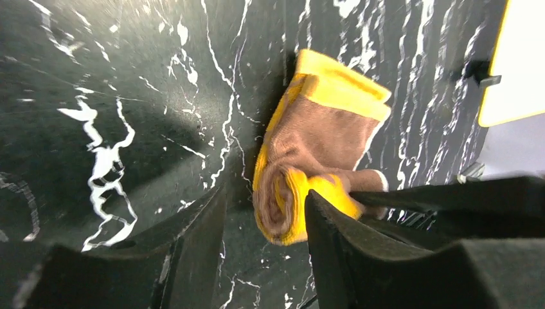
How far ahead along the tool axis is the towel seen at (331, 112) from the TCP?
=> 8.3 centimeters
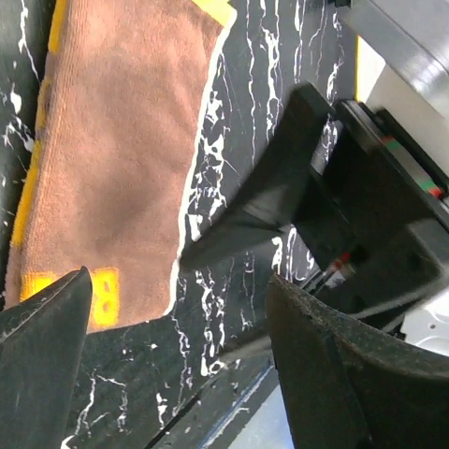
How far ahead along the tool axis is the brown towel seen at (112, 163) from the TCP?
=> 10.1 centimeters
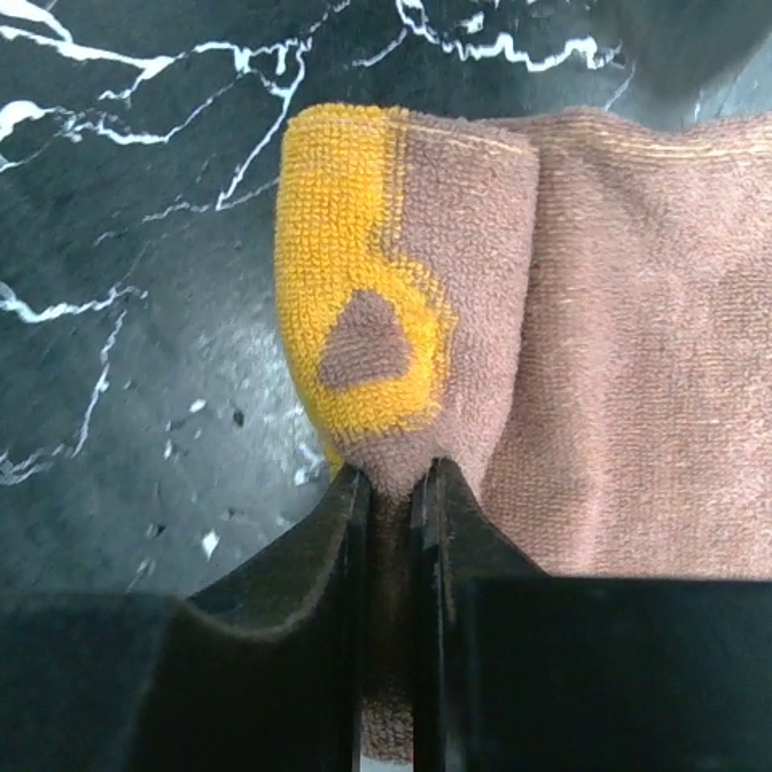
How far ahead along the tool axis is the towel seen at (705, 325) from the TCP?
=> 2.5 centimeters
